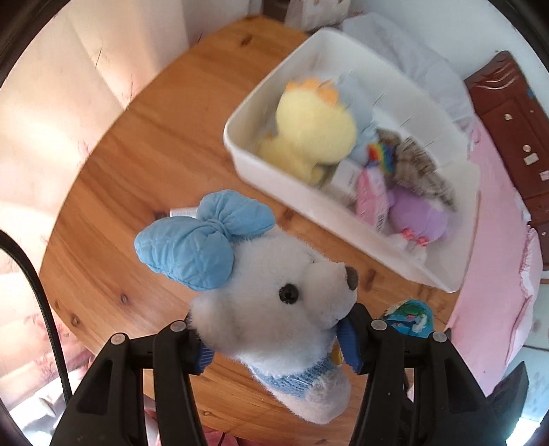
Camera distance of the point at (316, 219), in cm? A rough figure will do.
24 centimeters
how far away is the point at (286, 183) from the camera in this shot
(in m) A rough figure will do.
0.18 meters
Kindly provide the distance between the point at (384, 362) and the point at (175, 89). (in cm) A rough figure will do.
36 centimeters
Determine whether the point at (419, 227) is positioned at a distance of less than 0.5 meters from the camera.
yep
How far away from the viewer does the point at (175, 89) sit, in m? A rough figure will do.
0.25 meters
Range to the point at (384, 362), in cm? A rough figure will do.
5 centimeters
